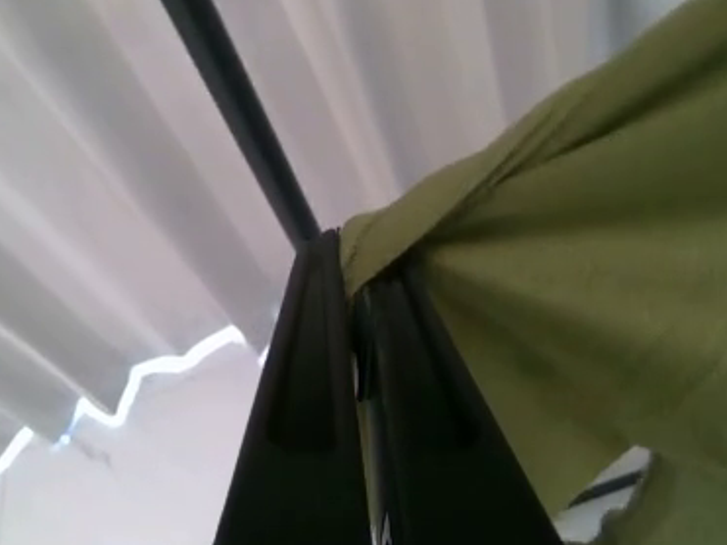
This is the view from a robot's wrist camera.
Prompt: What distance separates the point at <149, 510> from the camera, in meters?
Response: 1.290 meters.

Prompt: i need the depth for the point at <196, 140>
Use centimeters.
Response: 111.0 centimeters.

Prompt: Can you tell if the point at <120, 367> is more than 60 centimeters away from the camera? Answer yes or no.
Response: Yes.

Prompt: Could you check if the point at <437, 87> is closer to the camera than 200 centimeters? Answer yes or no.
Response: Yes.

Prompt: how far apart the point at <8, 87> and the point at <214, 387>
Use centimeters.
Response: 78.8 centimeters.

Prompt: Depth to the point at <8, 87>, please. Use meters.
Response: 0.879 meters.

